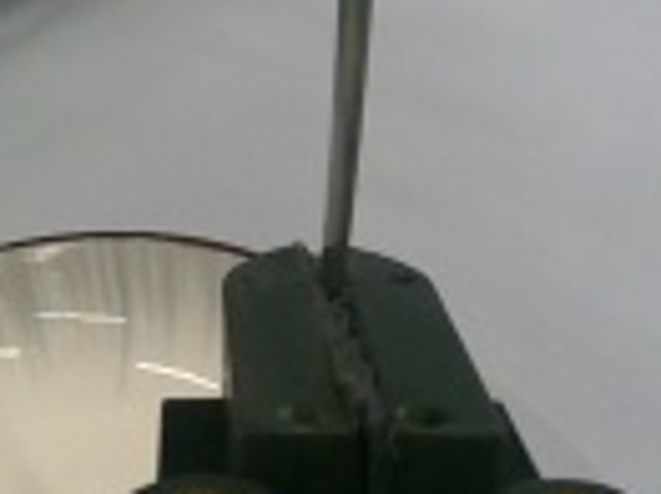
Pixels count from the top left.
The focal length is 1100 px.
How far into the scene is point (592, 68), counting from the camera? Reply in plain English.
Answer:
Looking through the camera, point (592, 68) is about 0.306 meters away.
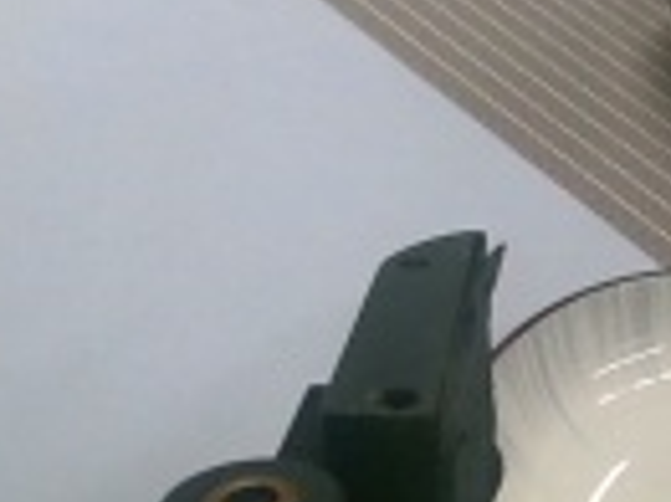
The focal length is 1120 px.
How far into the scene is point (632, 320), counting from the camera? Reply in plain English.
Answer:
Looking through the camera, point (632, 320) is about 0.278 meters away.
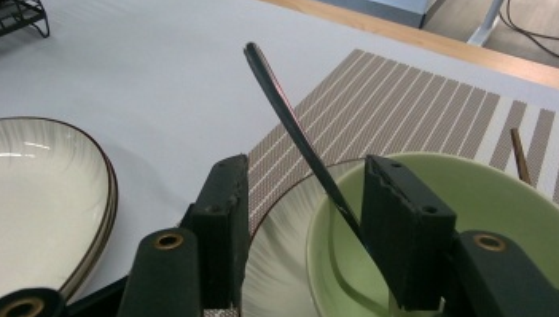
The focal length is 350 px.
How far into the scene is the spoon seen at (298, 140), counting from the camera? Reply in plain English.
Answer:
Looking through the camera, the spoon seen at (298, 140) is about 0.157 meters away.
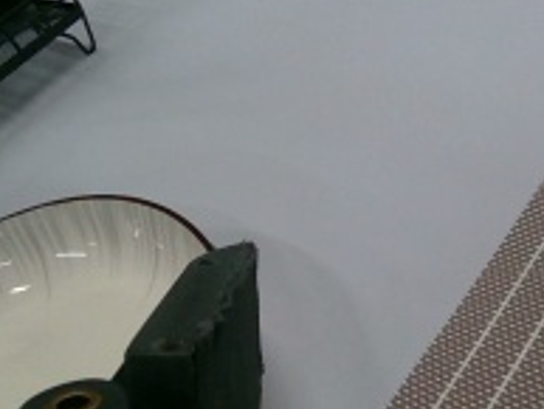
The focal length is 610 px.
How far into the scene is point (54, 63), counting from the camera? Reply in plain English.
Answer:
Looking through the camera, point (54, 63) is about 0.438 meters away.
